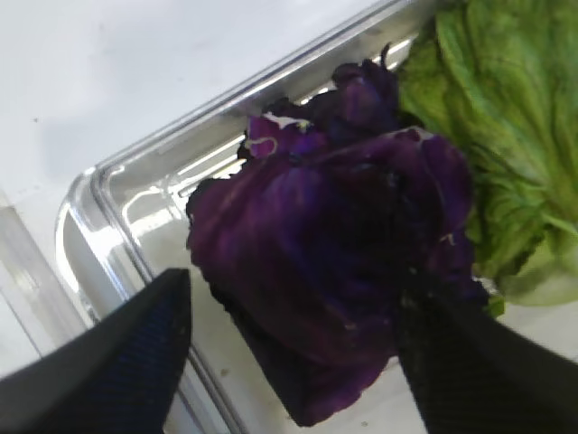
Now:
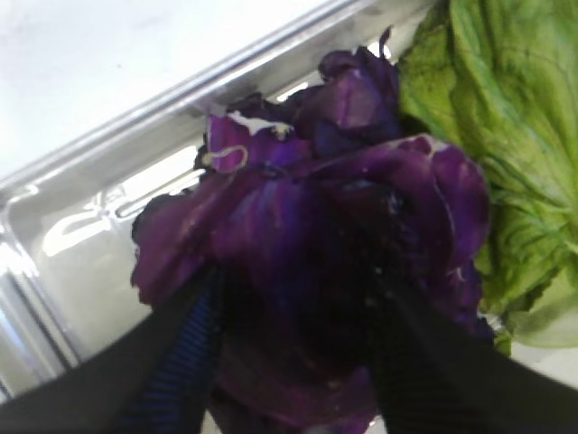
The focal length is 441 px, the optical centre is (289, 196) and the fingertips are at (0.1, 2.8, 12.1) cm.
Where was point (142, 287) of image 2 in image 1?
[193, 249]
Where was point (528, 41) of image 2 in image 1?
[501, 50]
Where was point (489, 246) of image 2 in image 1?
[479, 219]
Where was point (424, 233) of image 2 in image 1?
[420, 206]
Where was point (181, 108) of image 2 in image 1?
[228, 109]
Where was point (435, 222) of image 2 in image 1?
[428, 196]
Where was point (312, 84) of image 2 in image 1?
[328, 90]
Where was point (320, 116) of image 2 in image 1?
[333, 114]
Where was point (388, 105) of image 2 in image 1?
[389, 105]
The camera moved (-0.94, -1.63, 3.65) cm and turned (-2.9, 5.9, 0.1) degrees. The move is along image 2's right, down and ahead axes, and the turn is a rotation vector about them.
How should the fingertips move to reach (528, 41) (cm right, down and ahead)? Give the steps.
Same point in image 1: (501, 50)
Lens distortion: small
Corrected for the turn = (501, 50) rotated by (2.9, -5.9, -0.1) degrees = (450, 31)
Shift in x = 450 - 528 = -78 px
Pixels from centre = 450 - 289 = 161 px
Depth = (focal length · move right - pixels from centre · move ahead) / shift = (441 · (-0.94) - 161 · 3.65) / (-78) = (-414.54 - 587.65) / (-78) = -1002.19 / (-78) = 12.8 cm
Right of the camera ≈ 6.8 cm
Down from the camera ≈ -4.4 cm
From the fingertips = (right, down, depth) - fingertips = (6.8, -4.4, 12.8) - (0.1, 2.8, 12.1) = (6.7, -7.2, 0.7) cm
Between the fingers? no
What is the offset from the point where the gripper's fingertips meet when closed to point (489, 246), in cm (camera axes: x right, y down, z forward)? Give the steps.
Same point in image 1: (479, 219)
Lens distortion: small
Corrected for the turn = (479, 219) rotated by (2.9, -5.9, -0.1) degrees = (427, 196)
Shift in x = 427 - 489 = -62 px
Pixels from centre = 427 - 289 = 138 px
Depth = (focal length · move right - pixels from centre · move ahead) / shift = (441 · (-0.94) - 138 · 3.65) / (-62) = (-414.54 - 503.7) / (-62) = -918.24 / (-62) = 14.8 cm
Right of the camera = (x - centre x) · depth / focal length = (489 - 289) · 14.8 / 441 = 6.7 cm
Down from the camera = (y - centre y) · depth / focal length = (246 - 196) · 14.8 / 441 = 1.7 cm
From the fingertips = (right, down, depth) - fingertips = (6.7, 1.7, 14.8) - (0.1, 2.8, 12.1) = (6.6, -1.1, 2.7) cm
Between the fingers? no
